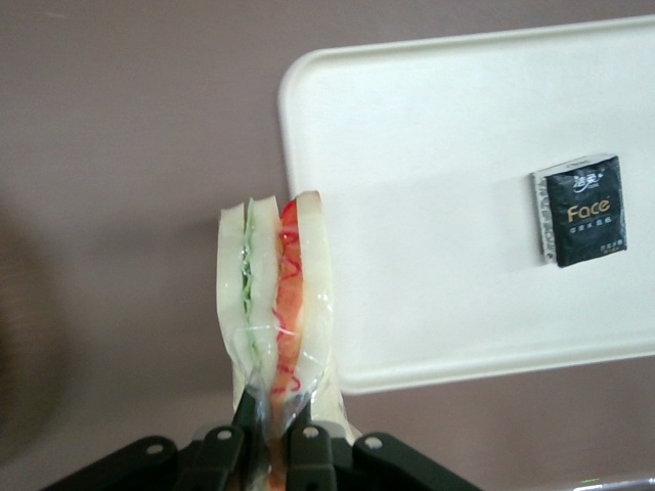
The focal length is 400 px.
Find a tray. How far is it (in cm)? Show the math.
Position in the image: (420, 138)
Opposite edges: (464, 37), (499, 375)
Size in the image = √((499 - 464)² + (375 - 37)²) = 340 px
Physical size ≈ 27.7 cm
Depth = focal length × physical size / size in the image = 400 × 27.7 / 340 = 32.6 cm
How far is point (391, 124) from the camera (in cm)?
29.4
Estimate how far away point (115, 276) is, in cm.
31.3
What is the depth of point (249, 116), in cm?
28.9
